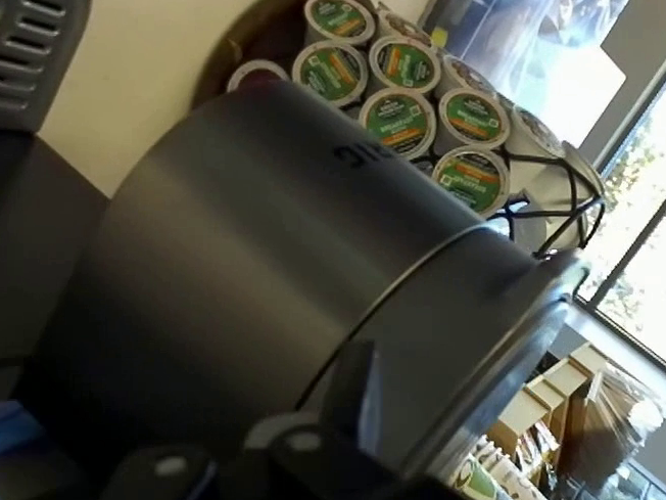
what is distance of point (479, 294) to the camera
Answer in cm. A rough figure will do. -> 21 centimeters
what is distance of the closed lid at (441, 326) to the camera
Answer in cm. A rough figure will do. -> 21 centimeters
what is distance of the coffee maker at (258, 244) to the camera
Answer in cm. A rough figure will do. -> 23 centimeters
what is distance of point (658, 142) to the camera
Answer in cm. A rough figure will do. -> 318 centimeters
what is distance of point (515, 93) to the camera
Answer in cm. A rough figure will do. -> 72 centimeters
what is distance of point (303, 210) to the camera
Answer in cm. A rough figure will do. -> 23 centimeters
